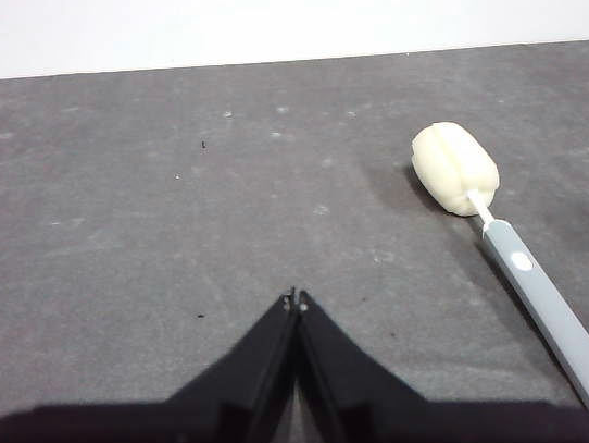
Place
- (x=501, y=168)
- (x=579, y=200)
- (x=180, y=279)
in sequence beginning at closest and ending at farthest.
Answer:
(x=180, y=279)
(x=579, y=200)
(x=501, y=168)

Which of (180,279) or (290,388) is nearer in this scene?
(290,388)

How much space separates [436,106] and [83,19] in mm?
470

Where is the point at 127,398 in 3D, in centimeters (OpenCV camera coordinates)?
(-8.3, 8.9, 25.1)

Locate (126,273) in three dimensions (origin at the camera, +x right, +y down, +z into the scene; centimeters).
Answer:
(-11.2, 3.5, 33.2)

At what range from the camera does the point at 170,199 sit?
16.25 inches

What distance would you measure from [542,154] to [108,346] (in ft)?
1.36

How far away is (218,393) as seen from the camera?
0.08m

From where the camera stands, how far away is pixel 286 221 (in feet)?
1.25

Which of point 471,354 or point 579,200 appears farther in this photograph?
point 579,200

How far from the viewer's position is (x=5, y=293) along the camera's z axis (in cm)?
31.8

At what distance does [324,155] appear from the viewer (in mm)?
478

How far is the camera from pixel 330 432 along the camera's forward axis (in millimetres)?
81

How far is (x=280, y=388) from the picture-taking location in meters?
0.10

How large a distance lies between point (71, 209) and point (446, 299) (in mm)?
296

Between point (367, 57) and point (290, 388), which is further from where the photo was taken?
point (367, 57)

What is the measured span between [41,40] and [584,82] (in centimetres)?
71.4

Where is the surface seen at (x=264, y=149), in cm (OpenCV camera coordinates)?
(-3.0, -7.2, 48.9)

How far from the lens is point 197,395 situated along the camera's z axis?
0.08m

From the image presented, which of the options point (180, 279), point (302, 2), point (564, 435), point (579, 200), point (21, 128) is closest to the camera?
point (564, 435)

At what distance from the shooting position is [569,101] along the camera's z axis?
0.58 metres

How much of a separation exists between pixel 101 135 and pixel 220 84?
194mm

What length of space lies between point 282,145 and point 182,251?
18.9 centimetres
